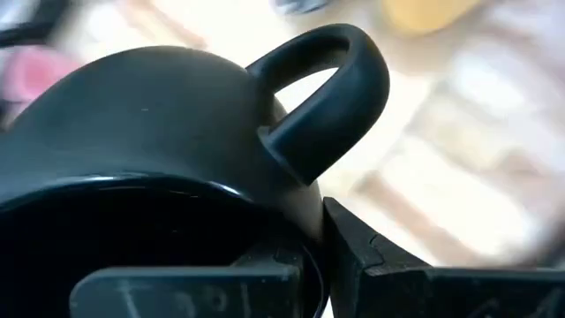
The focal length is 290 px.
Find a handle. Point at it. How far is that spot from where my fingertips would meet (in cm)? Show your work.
Where the fingertips would meet: at (315, 210), depth: about 10.9 cm
Handle: at (314, 135), depth: about 8.1 cm
Ahead = object depth - fingertip depth = 8.1 - 10.9 = -2.8 cm
Right of the fingertips: about -0.3 cm
Down from the fingertips: about -2.6 cm
Straight-line distance = sqrt(ahead^2 + right^2 + down^2) = sqrt((-2.8)^2 + (-0.3)^2 + (-2.6)^2) = 3.8 cm
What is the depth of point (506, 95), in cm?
32.6
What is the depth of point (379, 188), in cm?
36.1
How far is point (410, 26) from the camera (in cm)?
34.3
